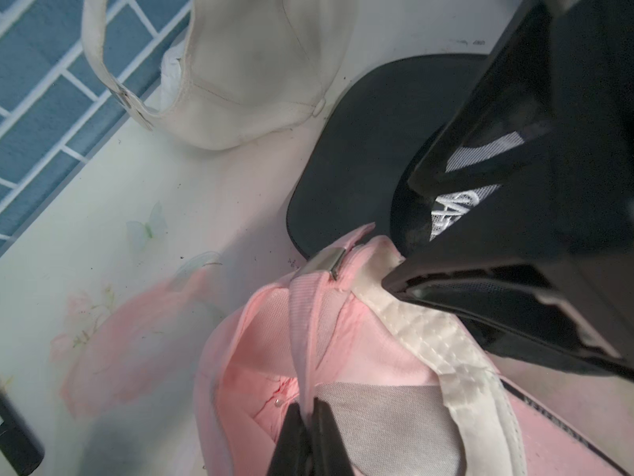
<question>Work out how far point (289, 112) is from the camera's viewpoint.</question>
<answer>about 0.189 metres</answer>
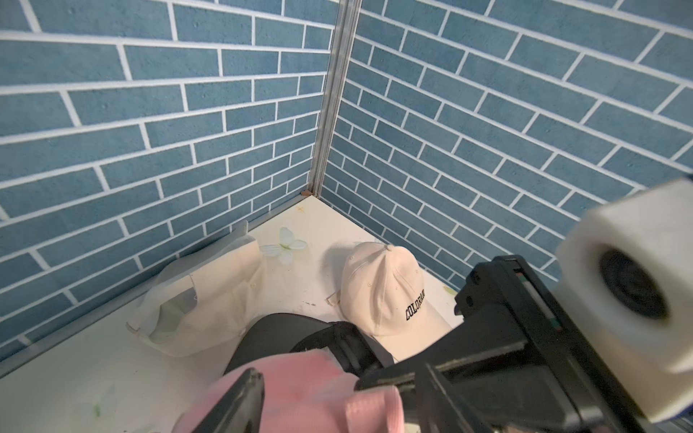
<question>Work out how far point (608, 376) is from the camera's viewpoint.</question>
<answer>about 0.091 metres</answer>
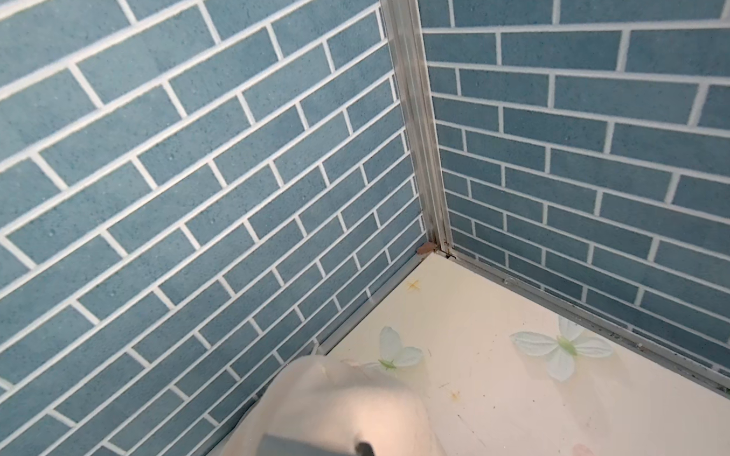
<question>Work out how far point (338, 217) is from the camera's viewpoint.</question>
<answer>about 0.549 metres</answer>
